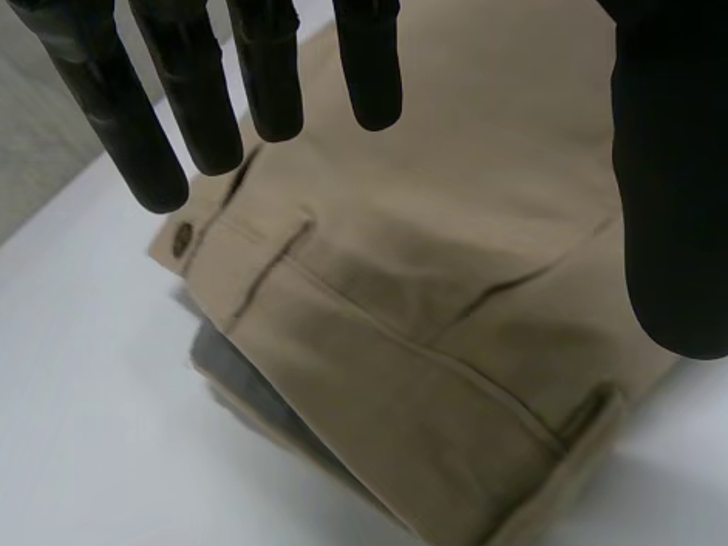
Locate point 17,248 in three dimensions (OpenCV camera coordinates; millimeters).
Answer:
(-381, -27, 671)

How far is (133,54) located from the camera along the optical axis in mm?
766

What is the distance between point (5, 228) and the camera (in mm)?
704

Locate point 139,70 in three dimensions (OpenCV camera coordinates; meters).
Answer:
(-0.281, -0.254, 0.774)

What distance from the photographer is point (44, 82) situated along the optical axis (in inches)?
27.96

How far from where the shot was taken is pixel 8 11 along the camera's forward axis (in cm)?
68.0

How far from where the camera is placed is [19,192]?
2.328 ft

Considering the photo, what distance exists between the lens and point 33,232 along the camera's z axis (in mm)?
682

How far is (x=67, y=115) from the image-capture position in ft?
2.394

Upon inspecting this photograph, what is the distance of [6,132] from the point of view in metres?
0.694

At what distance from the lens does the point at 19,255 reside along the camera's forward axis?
2.144ft
